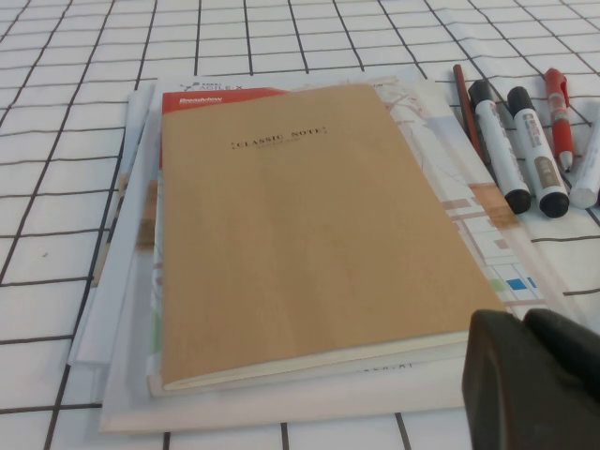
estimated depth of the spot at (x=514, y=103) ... 42 cm.
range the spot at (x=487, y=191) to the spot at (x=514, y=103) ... 11 cm.
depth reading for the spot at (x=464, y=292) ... 24 cm.
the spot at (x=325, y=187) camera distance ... 30 cm.
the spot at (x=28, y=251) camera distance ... 32 cm.
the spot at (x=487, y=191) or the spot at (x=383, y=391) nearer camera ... The spot at (x=383, y=391).
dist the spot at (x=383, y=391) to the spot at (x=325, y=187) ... 11 cm.
